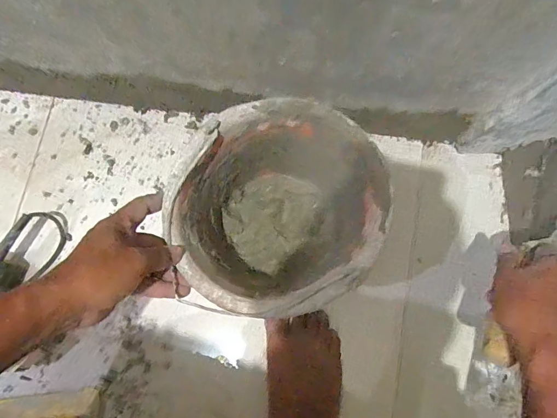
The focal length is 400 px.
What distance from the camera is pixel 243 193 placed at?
1.970 ft

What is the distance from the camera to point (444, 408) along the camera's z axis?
0.774m

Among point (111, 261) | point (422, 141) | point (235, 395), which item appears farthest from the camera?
point (422, 141)

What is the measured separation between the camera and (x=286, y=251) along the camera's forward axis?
0.575 m

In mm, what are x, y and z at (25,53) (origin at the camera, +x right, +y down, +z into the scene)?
(-346, -213, 544)

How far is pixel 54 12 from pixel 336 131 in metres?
0.344

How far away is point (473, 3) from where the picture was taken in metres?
0.350

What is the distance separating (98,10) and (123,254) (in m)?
0.271

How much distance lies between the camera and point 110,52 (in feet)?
1.659

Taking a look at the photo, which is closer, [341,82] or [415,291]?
[341,82]

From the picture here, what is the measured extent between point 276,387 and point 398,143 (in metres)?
0.403

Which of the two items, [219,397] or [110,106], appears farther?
[110,106]

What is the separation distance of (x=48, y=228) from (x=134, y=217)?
26.6 cm

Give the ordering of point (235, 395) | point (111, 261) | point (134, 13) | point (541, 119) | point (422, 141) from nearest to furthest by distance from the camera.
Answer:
point (111, 261), point (134, 13), point (541, 119), point (235, 395), point (422, 141)

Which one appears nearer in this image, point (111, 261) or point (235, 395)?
point (111, 261)

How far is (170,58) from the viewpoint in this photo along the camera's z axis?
1.654 feet

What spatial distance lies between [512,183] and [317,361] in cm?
38.6

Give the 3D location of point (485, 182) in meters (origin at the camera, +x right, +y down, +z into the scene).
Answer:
(0.316, -0.040, 0.606)

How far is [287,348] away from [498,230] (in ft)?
1.166

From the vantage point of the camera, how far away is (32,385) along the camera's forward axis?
552 mm

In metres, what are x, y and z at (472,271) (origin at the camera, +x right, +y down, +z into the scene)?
(0.284, 0.091, 0.582)

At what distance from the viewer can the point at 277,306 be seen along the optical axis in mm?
420

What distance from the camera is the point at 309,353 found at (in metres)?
0.539
